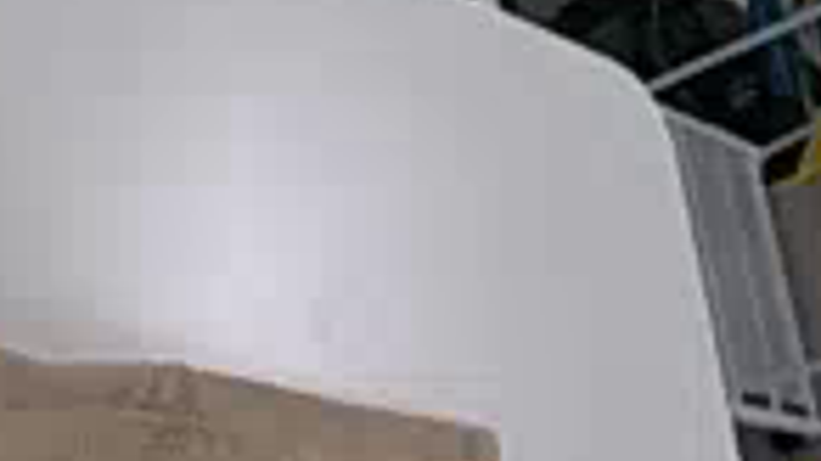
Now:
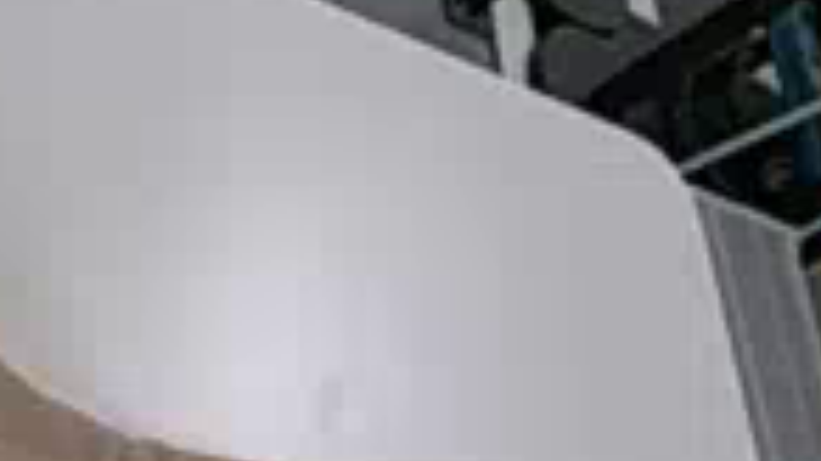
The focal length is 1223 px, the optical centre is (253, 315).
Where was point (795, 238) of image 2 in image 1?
[758, 157]
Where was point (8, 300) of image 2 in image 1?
[22, 224]
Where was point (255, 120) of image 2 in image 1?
[251, 48]
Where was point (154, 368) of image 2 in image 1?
[159, 288]
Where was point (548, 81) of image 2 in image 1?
out of view
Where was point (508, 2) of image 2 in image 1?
out of view
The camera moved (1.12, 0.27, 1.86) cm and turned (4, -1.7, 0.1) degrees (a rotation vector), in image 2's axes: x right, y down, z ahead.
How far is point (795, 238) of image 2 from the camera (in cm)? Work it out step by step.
Same point in image 1: (758, 157)
Lens distortion: small
Without the rotation = (758, 157) rotated by (-4, 1.7, -0.1) degrees = (797, 241)
Shift in y = 241 - 238 = 3 px, too small to triangulate
Estimated depth ≈ 221.2 cm
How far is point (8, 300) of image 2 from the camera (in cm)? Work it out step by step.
Same point in image 1: (22, 224)
Lens distortion: small
Without the rotation = (22, 224) rotated by (-4, 1.7, -0.1) degrees = (60, 310)
Shift in x = 60 - 8 = 52 px
Pixels from centre = 60 - 253 = -193 px
Depth = (focal length * move right - pixels from centre * move ahead) / shift = (1223 * 1.12 - (-193) * 1.86) / 52 = (1369.76 - (-358.98)) / 52 = 1728.74 / 52 = 33.2 cm
